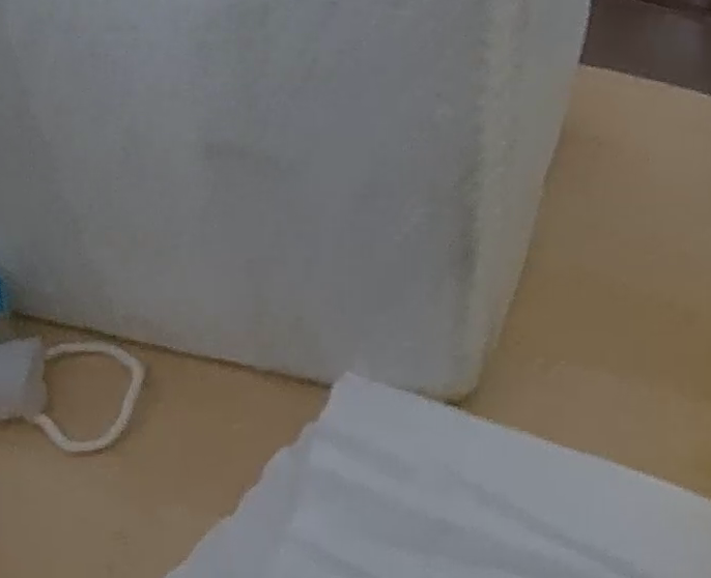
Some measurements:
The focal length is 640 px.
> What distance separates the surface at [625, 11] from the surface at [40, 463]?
3.623 metres.
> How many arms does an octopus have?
An octopus has eight arms.
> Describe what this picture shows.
A large whitish block-shaped object stands on a tan surface, with a creased white sheet in front of it and a loop of white cord to the left.
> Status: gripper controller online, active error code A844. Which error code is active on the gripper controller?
A844
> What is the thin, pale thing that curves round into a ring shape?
A loop of white cord
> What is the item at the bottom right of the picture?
A white, creased sheet
